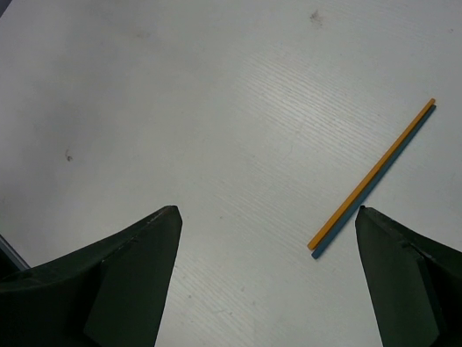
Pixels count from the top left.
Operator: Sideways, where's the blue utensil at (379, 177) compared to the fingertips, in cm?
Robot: 10.7 centimeters right
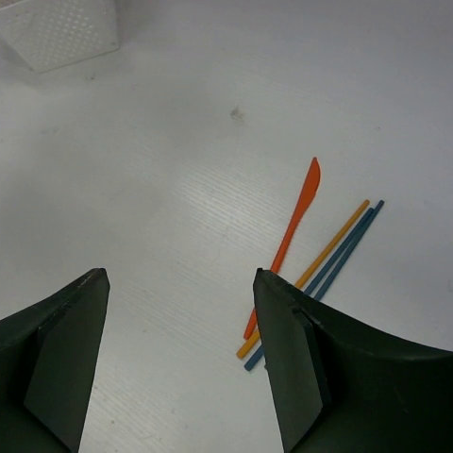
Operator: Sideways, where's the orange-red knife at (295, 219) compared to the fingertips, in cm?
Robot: 11.0 centimeters right
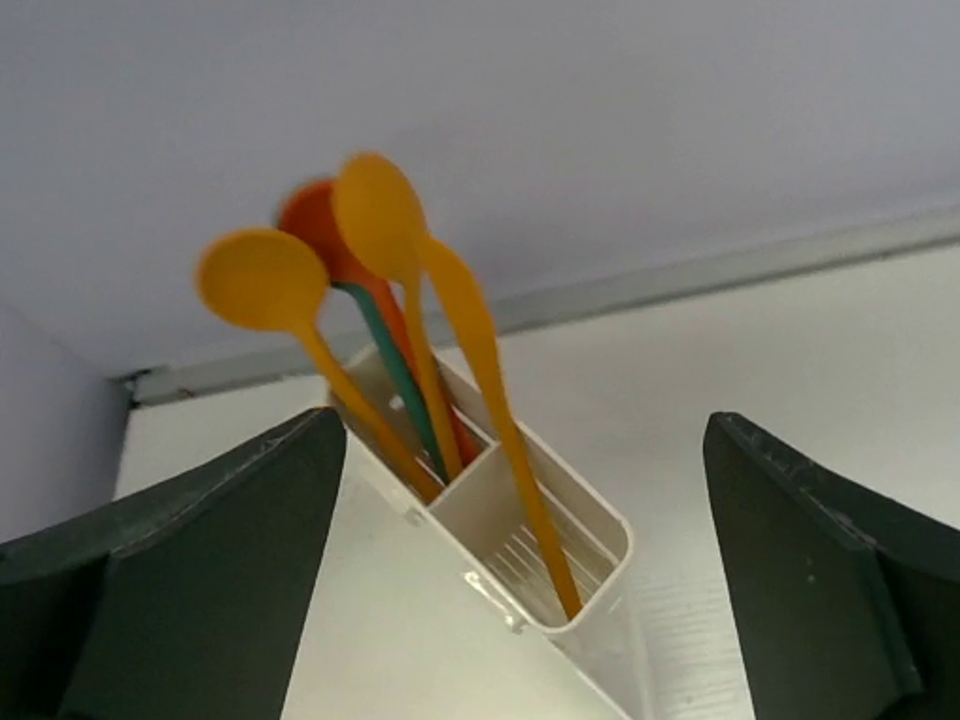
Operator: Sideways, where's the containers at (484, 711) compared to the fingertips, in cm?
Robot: 2.5 centimeters left
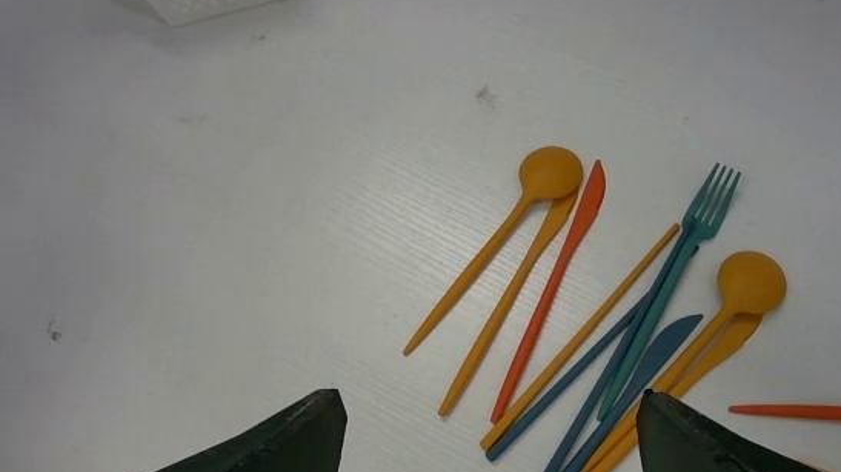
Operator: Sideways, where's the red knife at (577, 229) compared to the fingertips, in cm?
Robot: 5.7 centimeters right
